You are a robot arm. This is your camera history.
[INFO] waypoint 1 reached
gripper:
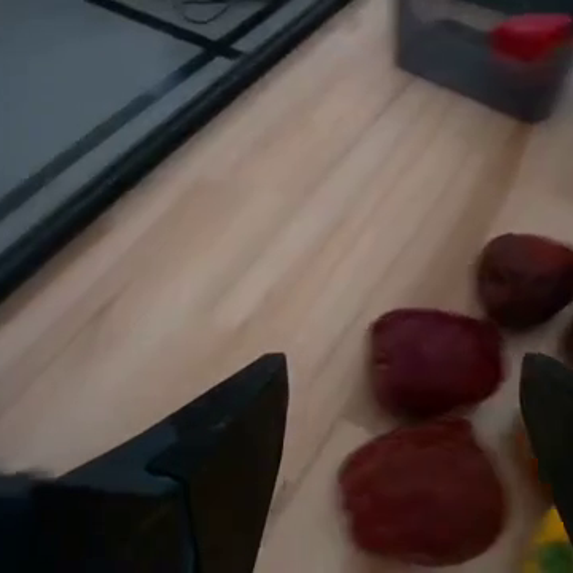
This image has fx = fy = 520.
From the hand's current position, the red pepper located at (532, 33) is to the right.
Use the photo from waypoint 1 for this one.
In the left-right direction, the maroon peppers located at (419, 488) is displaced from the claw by 1.5 centimetres to the right.
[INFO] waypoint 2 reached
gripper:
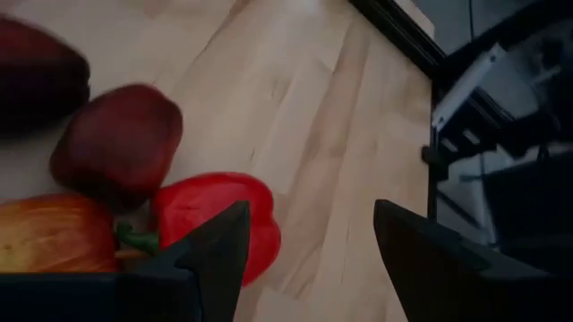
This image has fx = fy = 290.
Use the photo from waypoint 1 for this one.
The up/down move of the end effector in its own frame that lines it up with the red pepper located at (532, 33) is 11.3 centimetres up.
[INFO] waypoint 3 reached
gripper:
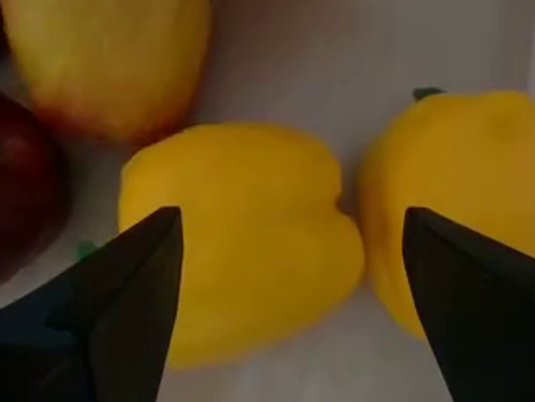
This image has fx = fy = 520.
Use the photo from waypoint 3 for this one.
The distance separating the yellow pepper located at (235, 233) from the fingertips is 4.3 centimetres.
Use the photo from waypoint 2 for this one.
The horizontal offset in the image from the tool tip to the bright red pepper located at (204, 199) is 5.6 centimetres to the left.
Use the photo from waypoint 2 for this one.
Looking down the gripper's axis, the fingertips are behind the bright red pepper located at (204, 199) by 4.4 centimetres.
